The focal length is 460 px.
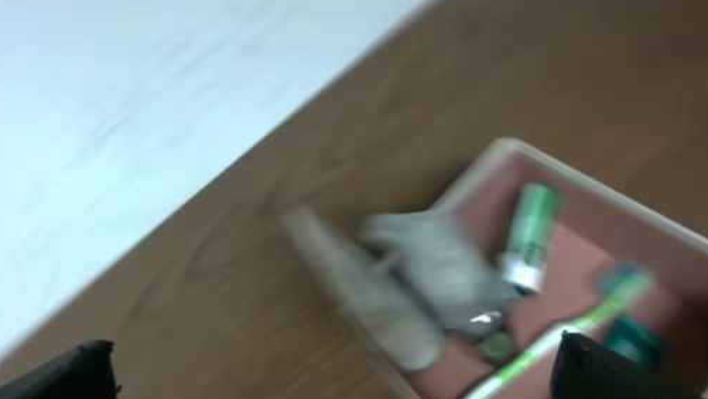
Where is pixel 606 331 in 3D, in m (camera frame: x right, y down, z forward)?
(0.187, 0.098, 0.350)

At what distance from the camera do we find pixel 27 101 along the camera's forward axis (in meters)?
0.41

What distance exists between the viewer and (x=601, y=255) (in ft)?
1.26

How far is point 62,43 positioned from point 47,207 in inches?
7.39

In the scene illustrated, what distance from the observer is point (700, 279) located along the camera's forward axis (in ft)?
1.02

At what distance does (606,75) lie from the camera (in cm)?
47.4

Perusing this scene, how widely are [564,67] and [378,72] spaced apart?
214mm

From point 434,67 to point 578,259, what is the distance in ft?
0.93

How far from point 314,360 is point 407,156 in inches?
9.15

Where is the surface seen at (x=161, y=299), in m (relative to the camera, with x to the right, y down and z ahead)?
(-0.224, 0.116, 0.519)

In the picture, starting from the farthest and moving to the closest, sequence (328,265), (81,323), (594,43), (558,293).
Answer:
(81,323) > (594,43) > (558,293) > (328,265)

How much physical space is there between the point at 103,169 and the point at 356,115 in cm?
30.0

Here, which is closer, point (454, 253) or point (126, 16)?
point (454, 253)

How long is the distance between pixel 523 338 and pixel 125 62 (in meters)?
0.45

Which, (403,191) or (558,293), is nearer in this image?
(558,293)

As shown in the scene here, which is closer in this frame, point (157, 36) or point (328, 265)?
point (328, 265)

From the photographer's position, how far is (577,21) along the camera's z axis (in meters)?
0.52

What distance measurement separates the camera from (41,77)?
0.41 meters

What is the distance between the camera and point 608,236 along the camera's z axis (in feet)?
1.20

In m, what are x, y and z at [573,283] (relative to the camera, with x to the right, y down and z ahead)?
(0.176, 0.068, 0.381)

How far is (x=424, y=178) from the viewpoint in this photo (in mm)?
484

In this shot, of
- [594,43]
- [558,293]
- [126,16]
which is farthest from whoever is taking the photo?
[594,43]

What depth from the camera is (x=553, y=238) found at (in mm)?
405
